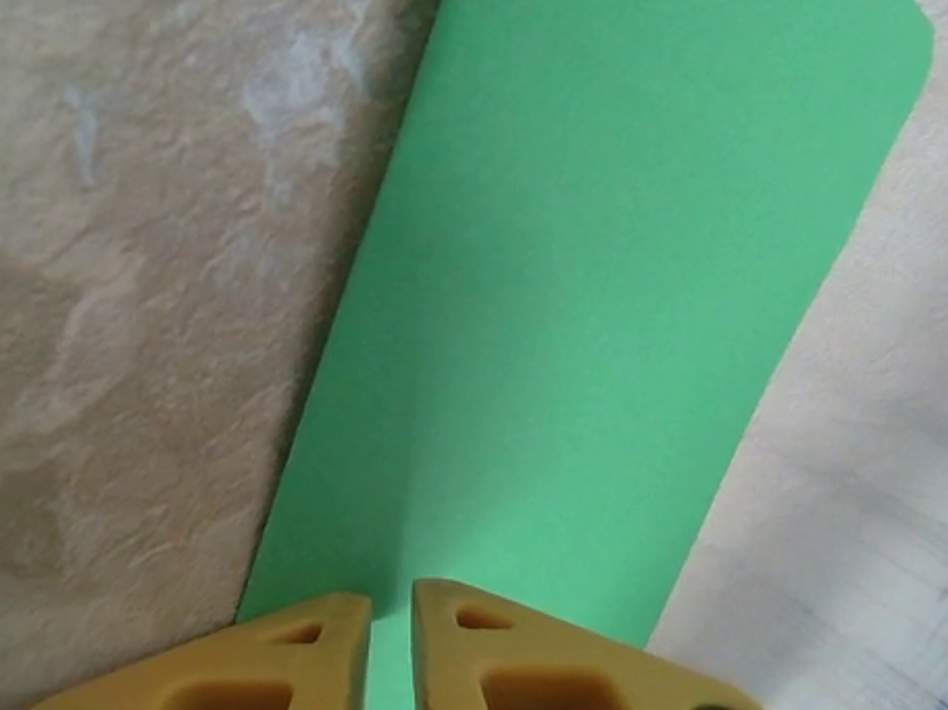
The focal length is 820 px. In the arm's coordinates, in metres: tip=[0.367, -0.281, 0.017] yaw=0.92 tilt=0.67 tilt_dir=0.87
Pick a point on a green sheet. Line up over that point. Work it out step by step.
Green sheet: pixel (676, 65)
Going straight down, the gripper lands at: (375, 613)
Offset right in the image ~ 0.039 m
Offset up in the image ~ 0.058 m
Image right, in the arm's axes = (cos(yaw), sin(yaw)) = (cos(0.92), sin(0.92)) = (0.606, 0.796)
Image up, in the arm's axes = (-sin(yaw), cos(yaw)) = (-0.796, 0.606)
Move = offset right * image right + offset up * image up = 0.039 * (0.606, 0.796) + 0.058 * (-0.796, 0.606) = (-0.023, 0.066) m
Goal = tip + move = (0.367, -0.281) + (-0.023, 0.066) = (0.344, -0.215) m
Length of the move = sqrt((-0.023)**2 + 0.066**2) = 0.070 m
Lined up before moving (within 0.02 m)? 0.070 >= 0.02, so no
